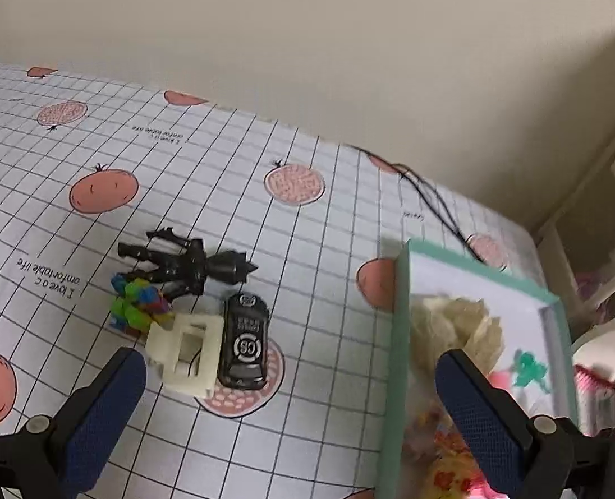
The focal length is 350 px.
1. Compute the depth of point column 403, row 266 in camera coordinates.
Depth: 307mm.
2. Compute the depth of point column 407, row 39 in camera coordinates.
Depth: 385mm.
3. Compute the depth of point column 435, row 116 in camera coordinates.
Depth: 458mm.
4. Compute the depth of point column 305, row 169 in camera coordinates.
Depth: 391mm.
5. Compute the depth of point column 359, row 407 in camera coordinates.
Depth: 236mm.
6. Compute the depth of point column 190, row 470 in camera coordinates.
Depth: 175mm.
